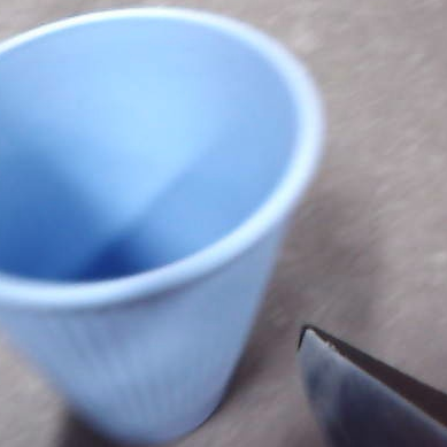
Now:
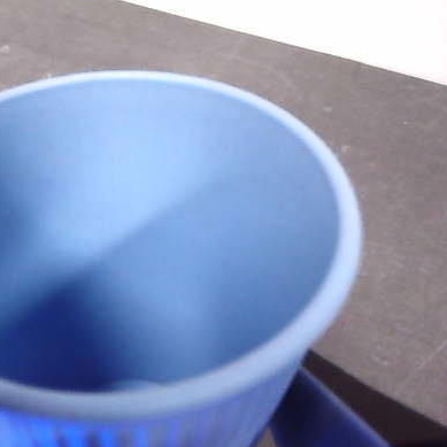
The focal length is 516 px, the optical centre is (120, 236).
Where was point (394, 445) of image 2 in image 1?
on the gripper
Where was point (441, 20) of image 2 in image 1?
out of view
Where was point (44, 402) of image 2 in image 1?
moved
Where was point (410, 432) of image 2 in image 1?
on the gripper
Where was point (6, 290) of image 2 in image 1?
moved
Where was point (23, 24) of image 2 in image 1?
out of view
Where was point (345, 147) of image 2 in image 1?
out of view
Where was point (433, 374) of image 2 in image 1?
out of view
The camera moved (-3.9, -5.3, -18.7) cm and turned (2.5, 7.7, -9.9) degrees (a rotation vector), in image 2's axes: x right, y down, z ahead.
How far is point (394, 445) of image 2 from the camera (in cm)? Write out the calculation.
In image 1: it moves with the camera, so can't triangulate
Depth ≈ 7.8 cm
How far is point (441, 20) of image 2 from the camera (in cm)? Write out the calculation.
In image 1: out of view, so can't triangulate
Depth ≈ 58.7 cm
